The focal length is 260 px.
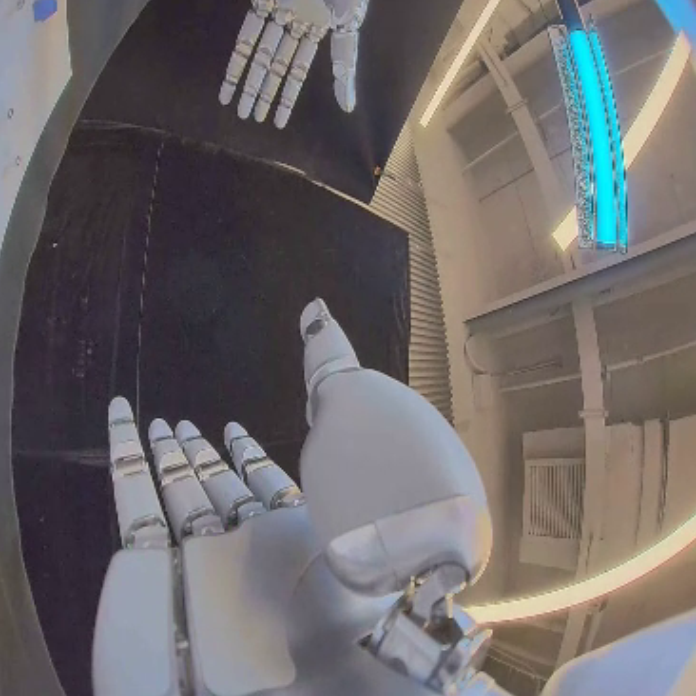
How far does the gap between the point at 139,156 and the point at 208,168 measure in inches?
9.28

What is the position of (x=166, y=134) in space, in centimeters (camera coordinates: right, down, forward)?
(-58.2, -58.3, 60.0)

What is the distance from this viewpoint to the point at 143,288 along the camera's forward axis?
0.572 metres

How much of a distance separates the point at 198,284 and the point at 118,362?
0.996 feet

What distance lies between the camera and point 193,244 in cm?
67.6

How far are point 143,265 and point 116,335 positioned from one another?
18.2 cm

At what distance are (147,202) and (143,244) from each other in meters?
0.111

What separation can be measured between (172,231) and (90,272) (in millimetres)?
267

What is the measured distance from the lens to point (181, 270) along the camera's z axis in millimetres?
651

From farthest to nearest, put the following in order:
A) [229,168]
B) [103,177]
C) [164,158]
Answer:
[229,168]
[164,158]
[103,177]

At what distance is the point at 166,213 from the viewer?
61.7 centimetres

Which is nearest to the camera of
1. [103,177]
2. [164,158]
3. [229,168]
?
[103,177]

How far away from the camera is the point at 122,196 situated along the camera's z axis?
0.514 meters

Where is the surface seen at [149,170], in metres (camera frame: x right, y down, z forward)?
(-0.600, -0.453, 0.568)

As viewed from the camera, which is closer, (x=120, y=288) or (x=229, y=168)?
(x=120, y=288)

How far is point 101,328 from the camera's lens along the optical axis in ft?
1.594

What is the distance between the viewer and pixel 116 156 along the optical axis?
0.487 m

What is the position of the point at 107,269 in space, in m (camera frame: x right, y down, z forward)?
(-0.656, -0.182, 0.495)

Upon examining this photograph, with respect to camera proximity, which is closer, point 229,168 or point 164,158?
point 164,158

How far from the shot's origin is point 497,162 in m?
2.239

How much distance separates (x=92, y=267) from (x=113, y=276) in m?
0.068

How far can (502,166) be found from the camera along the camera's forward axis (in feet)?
7.264
